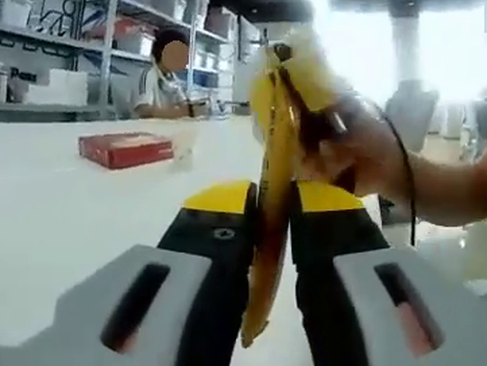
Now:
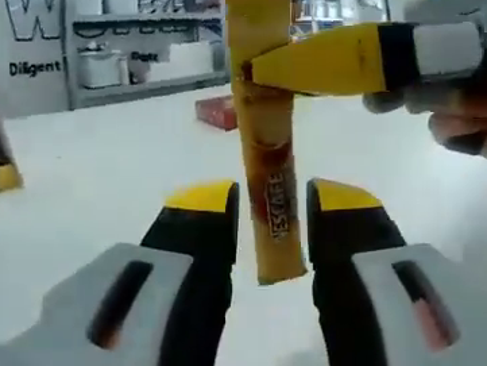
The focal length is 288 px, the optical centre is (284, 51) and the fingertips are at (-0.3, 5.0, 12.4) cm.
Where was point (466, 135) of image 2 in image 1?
[341, 172]
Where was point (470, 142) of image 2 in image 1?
[342, 179]
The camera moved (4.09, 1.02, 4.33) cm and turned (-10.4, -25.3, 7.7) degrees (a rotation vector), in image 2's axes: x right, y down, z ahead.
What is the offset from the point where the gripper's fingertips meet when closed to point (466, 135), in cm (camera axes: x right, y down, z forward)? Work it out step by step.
Match in image 1: (341, 172)
Lens distortion: too large to triangulate
Estimated depth ≈ 16.1 cm
Right of the camera ≈ 12.4 cm
Down from the camera ≈ 5.7 cm
From the fingertips = (right, down, depth) − fingertips = (12.4, 5.7, 16.1) − (-0.3, 5.0, 12.4) = (12.7, 0.7, 3.7) cm
Between the fingers? no
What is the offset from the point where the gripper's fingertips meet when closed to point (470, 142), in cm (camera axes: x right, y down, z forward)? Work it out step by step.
Match in image 1: (342, 179)
Lens distortion: too large to triangulate
Estimated depth ≈ 15.9 cm
Right of the camera ≈ 12.7 cm
Down from the camera ≈ 6.2 cm
From the fingertips = (right, down, depth) − fingertips = (12.7, 6.2, 15.9) − (-0.3, 5.0, 12.4) = (13.0, 1.2, 3.5) cm
Between the fingers? no
